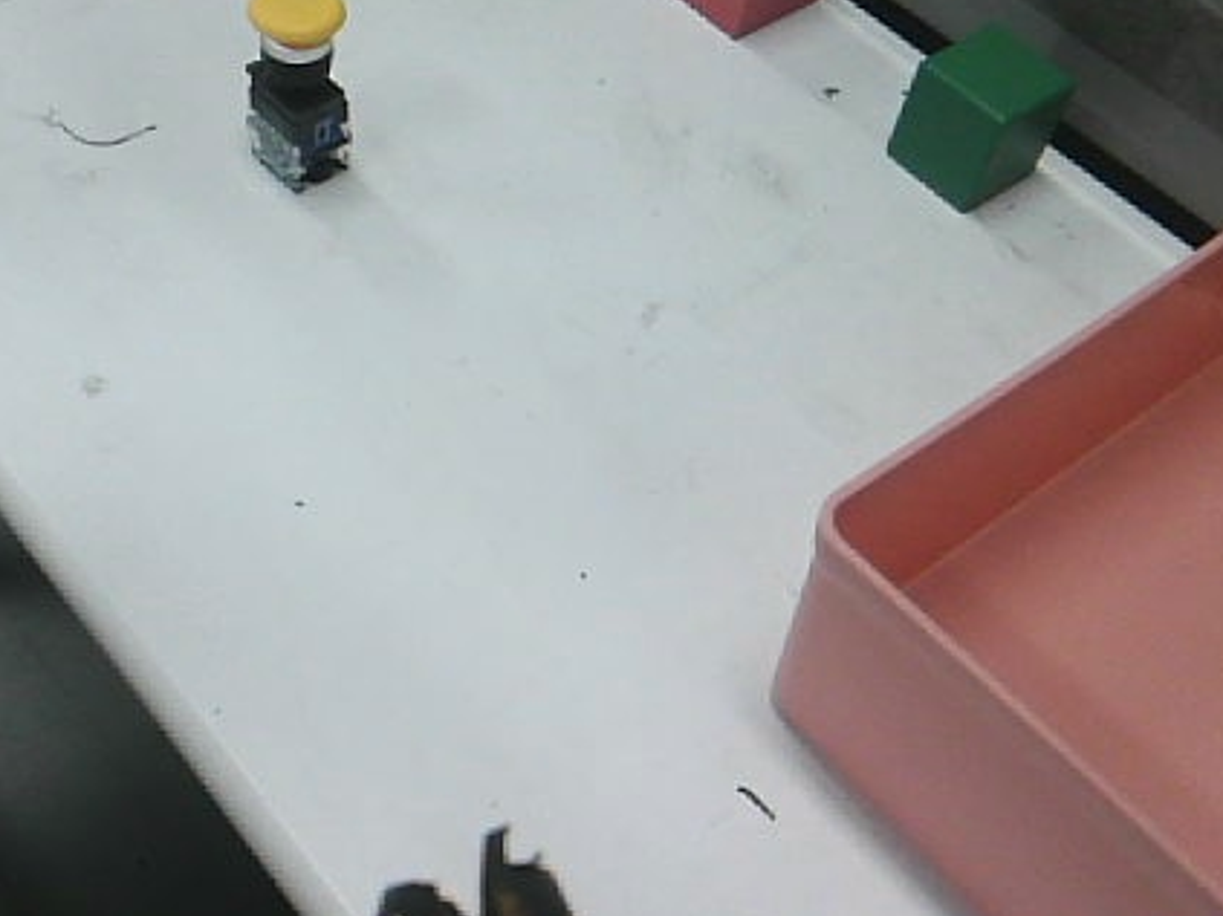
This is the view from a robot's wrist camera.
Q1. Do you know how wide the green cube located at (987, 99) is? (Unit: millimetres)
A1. approximately 63 mm

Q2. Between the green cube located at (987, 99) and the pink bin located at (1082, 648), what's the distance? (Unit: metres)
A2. approximately 0.238 m

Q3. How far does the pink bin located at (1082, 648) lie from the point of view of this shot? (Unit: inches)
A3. approximately 19.5 in

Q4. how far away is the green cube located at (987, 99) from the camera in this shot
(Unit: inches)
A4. approximately 23.0 in

